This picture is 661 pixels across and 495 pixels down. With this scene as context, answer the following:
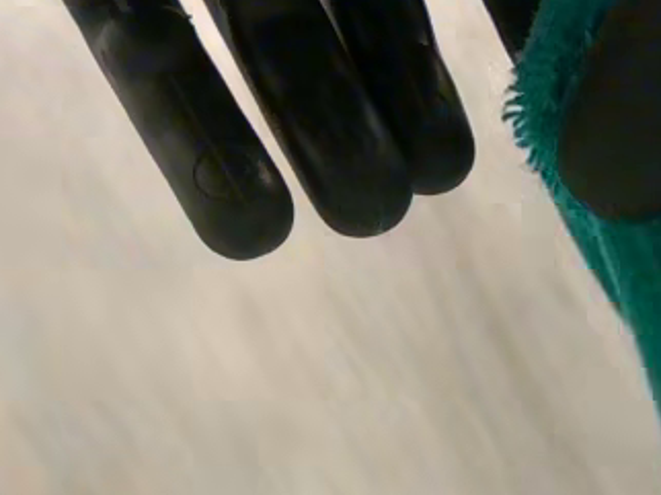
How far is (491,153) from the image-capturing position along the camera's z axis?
1.992ft

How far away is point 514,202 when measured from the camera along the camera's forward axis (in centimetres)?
59.4

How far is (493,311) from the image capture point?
0.569 metres

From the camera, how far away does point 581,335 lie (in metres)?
0.562

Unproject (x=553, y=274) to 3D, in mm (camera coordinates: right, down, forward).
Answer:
(163, 20, 576)

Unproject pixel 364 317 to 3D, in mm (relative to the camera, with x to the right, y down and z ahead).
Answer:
(25, 49, 569)

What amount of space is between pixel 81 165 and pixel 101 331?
0.406 feet

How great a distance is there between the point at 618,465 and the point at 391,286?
20.2cm

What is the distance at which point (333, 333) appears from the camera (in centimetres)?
56.6

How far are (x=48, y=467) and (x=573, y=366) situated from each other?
13.91 inches

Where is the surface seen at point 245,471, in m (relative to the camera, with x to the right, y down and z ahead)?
(-0.054, 0.146, 0.540)

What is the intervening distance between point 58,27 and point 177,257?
20.7 cm

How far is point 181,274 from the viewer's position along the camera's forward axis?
1.907 ft

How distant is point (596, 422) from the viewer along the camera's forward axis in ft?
1.780

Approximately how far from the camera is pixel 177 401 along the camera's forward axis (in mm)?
555

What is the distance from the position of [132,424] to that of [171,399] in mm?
28

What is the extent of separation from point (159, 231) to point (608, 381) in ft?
1.099

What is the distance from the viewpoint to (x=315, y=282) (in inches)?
22.75
